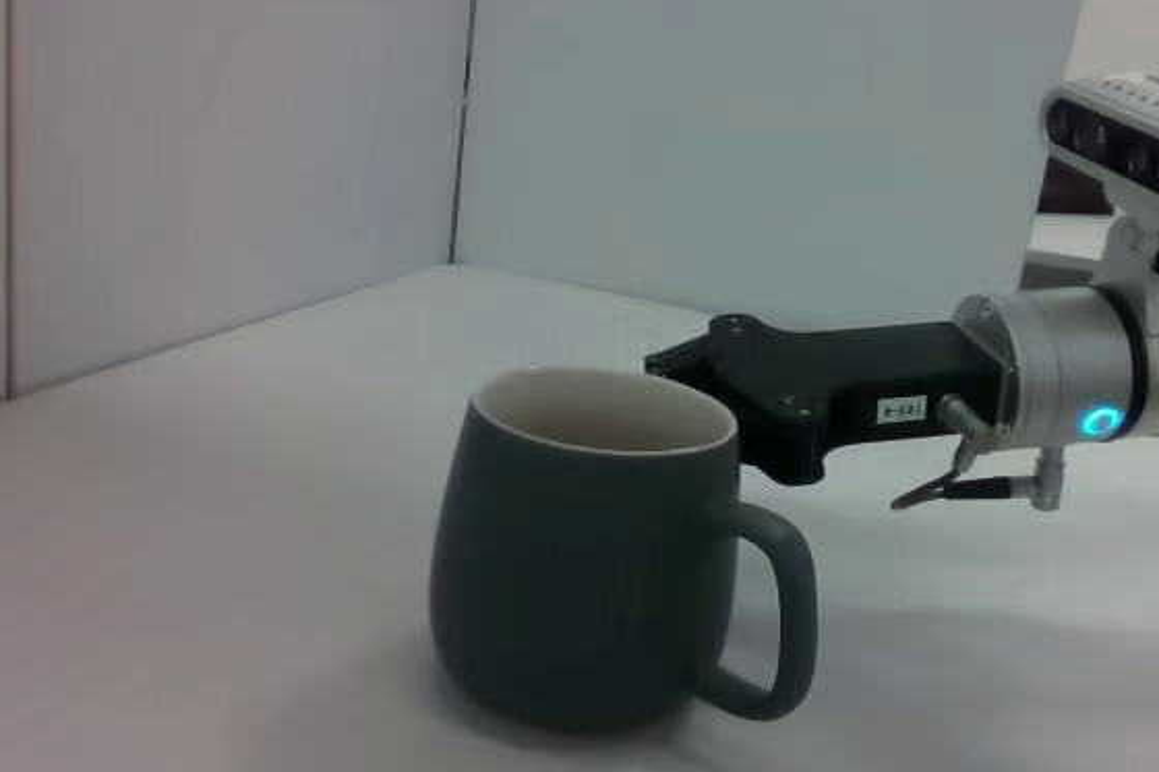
Estimate the cup's real width, not how big it looks in the image.

Roughly 4.3 inches.

